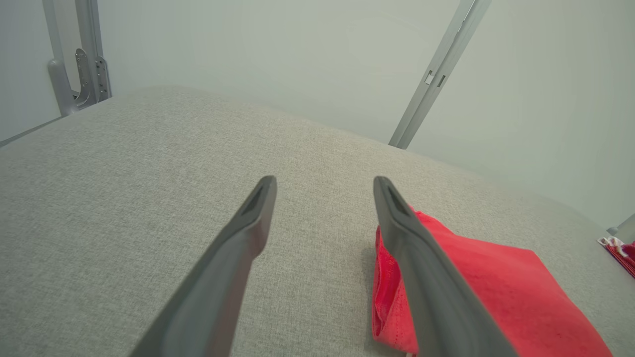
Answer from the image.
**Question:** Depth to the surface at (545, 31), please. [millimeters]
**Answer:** about 526 mm

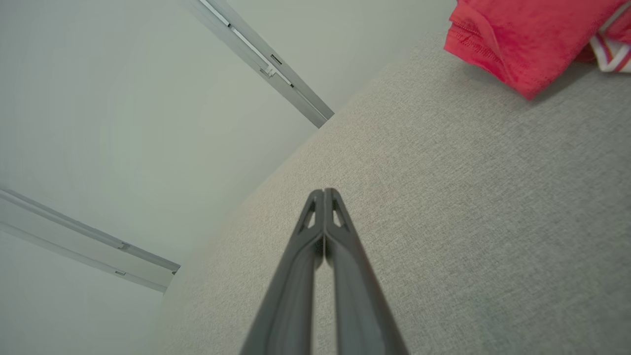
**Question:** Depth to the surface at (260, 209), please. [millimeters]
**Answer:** about 431 mm

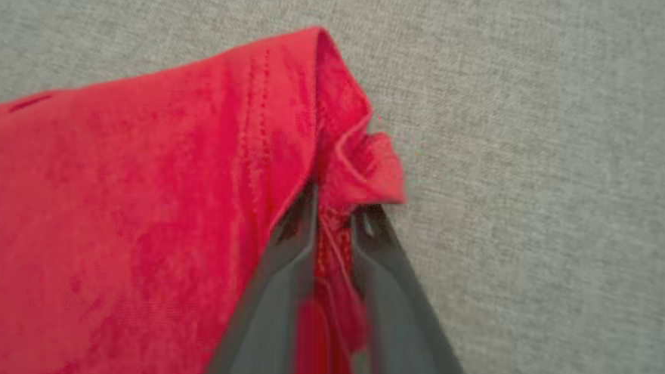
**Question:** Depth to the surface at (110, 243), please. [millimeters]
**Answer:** about 94 mm

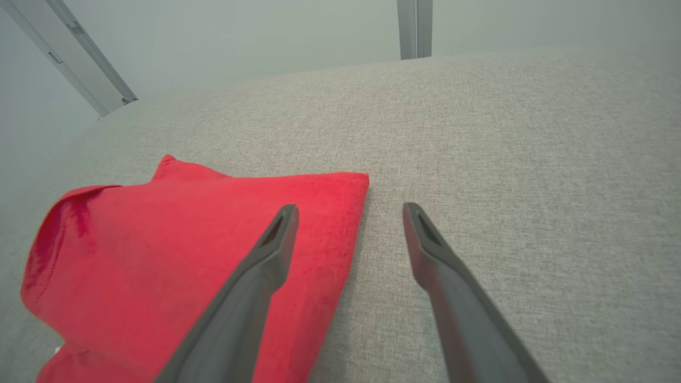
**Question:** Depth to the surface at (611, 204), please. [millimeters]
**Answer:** about 147 mm

